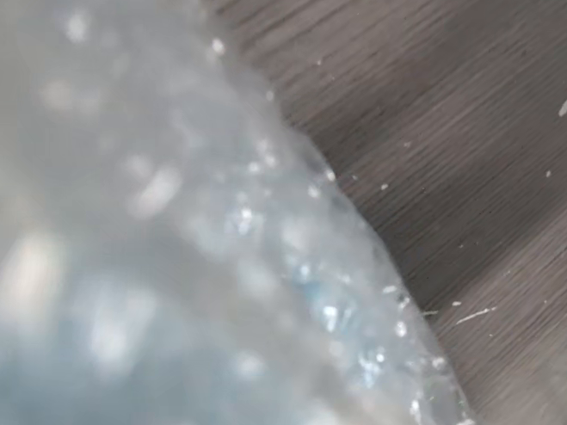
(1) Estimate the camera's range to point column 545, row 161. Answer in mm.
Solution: It's 186 mm away.
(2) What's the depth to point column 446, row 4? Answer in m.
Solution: Its depth is about 0.141 m.
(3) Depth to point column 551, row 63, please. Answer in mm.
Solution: The depth is 171 mm.
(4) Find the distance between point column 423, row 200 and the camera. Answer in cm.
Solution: 15.9 cm or so.
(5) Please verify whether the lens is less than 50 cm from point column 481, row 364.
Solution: yes
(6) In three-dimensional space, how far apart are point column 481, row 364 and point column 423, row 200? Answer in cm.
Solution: 8.3 cm
